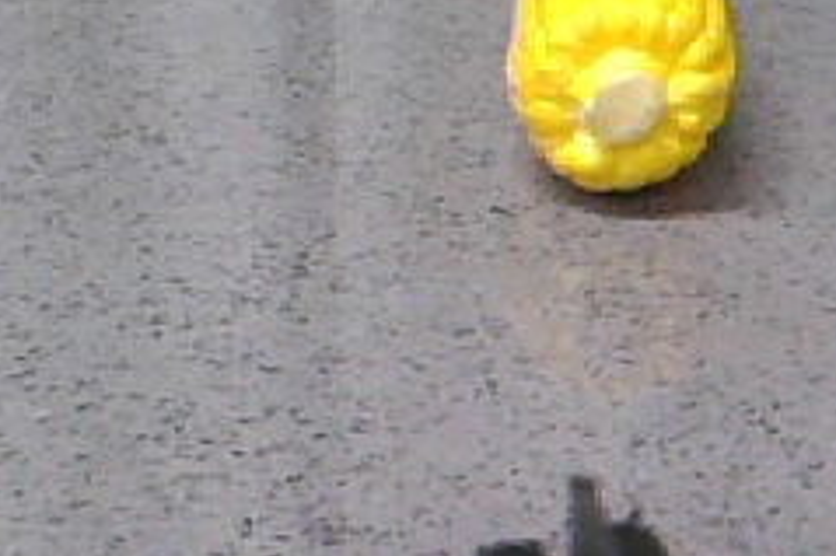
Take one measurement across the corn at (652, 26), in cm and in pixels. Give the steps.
Real span ≈ 4.7 cm
Endpoints: (515, 26), (732, 26)
Span in the image = 732 - 515 = 217 px
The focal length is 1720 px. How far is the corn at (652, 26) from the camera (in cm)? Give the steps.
Depth = focal length · real span / span in the image = 1720 · 4.7 / 217 = 37.3 cm
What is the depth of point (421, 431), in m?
0.29
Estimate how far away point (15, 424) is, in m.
0.29
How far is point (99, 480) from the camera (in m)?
0.28
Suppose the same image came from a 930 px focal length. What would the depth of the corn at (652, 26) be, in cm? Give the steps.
Depth = focal length · real span / span in the image = 930 · 4.7 / 217 = 20.1 cm
